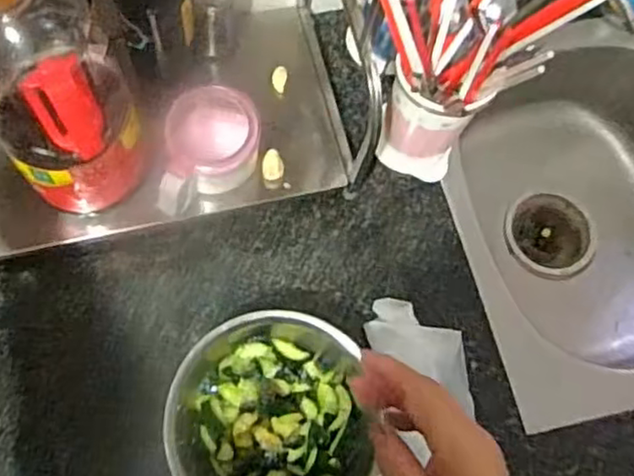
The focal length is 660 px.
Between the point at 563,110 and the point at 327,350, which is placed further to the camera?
the point at 563,110

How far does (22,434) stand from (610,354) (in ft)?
2.130

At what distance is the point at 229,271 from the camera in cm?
65.3

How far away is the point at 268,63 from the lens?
26.81 inches

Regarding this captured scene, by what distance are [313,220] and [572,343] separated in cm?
39.5

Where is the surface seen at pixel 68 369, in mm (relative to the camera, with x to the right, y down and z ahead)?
(-237, 124, 611)

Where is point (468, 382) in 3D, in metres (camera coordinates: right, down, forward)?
(0.138, 0.134, 0.653)

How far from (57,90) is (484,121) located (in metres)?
0.717

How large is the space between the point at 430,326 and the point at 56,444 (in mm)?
368

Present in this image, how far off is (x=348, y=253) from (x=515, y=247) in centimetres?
30.5

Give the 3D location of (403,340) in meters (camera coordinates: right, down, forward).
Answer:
(0.077, 0.095, 0.647)

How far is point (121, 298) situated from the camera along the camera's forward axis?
0.631 m

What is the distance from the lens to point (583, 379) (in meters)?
0.957

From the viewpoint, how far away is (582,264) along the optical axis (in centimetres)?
88.3

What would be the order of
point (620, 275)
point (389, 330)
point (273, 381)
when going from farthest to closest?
point (620, 275), point (389, 330), point (273, 381)

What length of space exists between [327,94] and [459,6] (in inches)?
6.71

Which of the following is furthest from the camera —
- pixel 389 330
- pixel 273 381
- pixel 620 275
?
pixel 620 275

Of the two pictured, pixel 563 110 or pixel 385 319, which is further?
pixel 563 110

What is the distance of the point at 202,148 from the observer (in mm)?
608

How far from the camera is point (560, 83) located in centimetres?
91.8

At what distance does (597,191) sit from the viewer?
931 millimetres

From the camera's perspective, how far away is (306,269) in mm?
665
